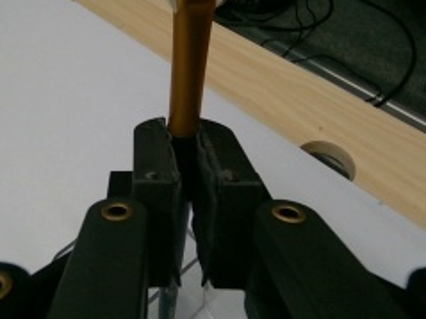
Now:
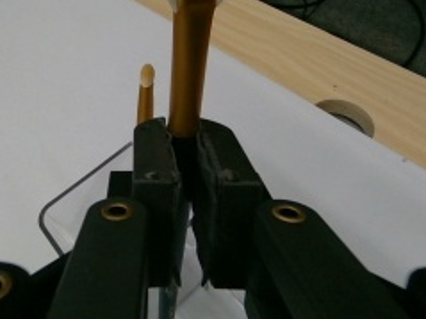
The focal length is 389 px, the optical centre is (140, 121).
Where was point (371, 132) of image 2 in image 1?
[352, 174]
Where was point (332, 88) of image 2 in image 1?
[318, 129]
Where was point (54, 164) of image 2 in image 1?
[58, 200]
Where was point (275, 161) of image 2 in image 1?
hidden
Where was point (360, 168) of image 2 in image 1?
[341, 210]
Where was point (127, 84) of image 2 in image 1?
[127, 123]
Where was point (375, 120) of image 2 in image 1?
[356, 162]
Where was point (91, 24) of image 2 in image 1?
[94, 62]
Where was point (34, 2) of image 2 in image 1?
[40, 39]
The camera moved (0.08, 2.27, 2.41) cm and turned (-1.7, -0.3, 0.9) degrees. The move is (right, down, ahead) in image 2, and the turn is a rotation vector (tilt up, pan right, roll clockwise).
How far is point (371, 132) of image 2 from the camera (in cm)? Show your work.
Match in image 1: (352, 174)
Lens distortion: small
With the camera's turn undone = (352, 174) rotated by (1.7, 0.3, -0.9) degrees = (355, 159)
Shift in y = 159 - 132 = 27 px
Pixels from centre = 159 - 121 = 38 px
Depth = (focal length · move down - pixels from centre · move ahead) / shift = (389 · 2.27 - 38 · 2.41) / 27 = (883.03 - 91.58) / 27 = 791.45 / 27 = 29.3 cm
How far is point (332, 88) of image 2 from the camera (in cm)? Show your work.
Match in image 1: (318, 129)
Lens distortion: small
With the camera's turn undone = (318, 129) rotated by (1.7, 0.3, -0.9) degrees = (320, 115)
Shift in y = 115 - 88 = 27 px
Pixels from centre = 115 - 121 = -6 px
Depth = (focal length · move down - pixels from centre · move ahead) / shift = (389 · 2.27 - (-6) · 2.41) / 27 = (883.03 - (-14.46)) / 27 = 897.49 / 27 = 33.2 cm
